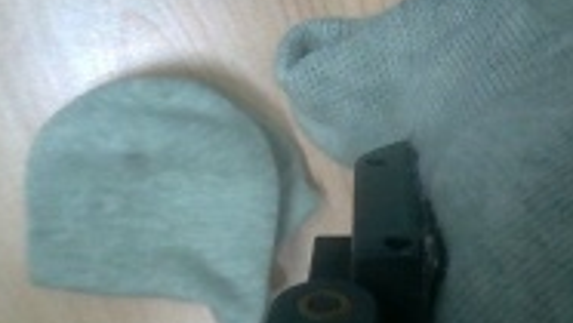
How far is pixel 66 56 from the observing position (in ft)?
0.707

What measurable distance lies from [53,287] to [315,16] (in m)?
0.119

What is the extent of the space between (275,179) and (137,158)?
0.133 ft

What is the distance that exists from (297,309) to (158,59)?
0.155m

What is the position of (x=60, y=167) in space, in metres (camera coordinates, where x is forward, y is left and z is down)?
(0.208, 0.066, 0.002)

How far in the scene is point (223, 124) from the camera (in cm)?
19.9

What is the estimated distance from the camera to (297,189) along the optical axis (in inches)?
8.82

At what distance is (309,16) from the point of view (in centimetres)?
21.0

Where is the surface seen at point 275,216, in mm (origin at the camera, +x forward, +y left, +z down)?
(206, 3, 17)

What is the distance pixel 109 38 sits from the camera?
21.4 cm

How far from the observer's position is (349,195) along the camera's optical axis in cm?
22.6

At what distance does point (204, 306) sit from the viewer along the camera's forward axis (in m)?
0.217

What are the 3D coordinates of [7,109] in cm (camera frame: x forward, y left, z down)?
(22.0, 8.6, -1.6)

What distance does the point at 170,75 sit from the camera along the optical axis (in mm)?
216

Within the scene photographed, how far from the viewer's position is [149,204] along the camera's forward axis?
214 mm

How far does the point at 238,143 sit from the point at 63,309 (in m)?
0.092

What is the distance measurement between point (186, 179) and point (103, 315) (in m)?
0.065

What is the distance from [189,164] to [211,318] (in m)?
0.064
